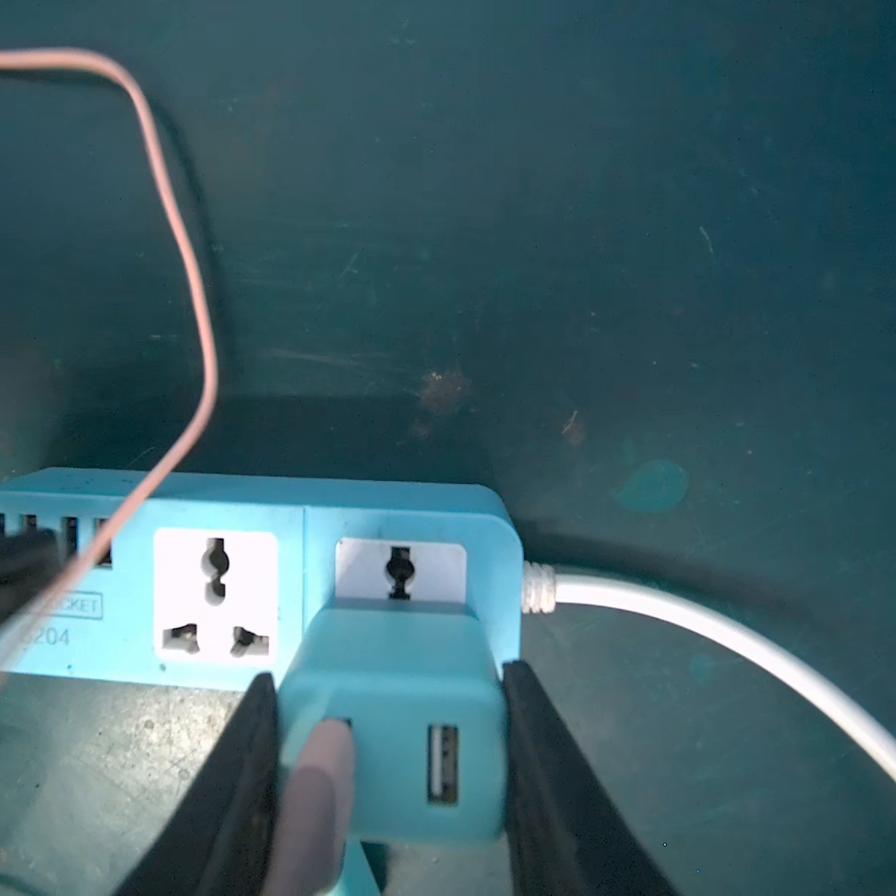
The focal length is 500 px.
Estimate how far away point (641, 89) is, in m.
0.147
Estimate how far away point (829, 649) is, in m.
0.151
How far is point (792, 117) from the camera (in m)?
0.144
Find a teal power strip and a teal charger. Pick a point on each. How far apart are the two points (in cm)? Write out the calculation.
Teal power strip: pixel (431, 505), depth ~ 13.5 cm
Teal charger: pixel (394, 737), depth ~ 8.2 cm
Gap in the image plane ~ 2.9 cm
Depth gap = 13.5 - 8.2 = 5.3 cm
Distance = sqrt(gap in the image plane**2 + depth gap**2) = sqrt(2.9**2 + 5.3**2) = 6.0 cm
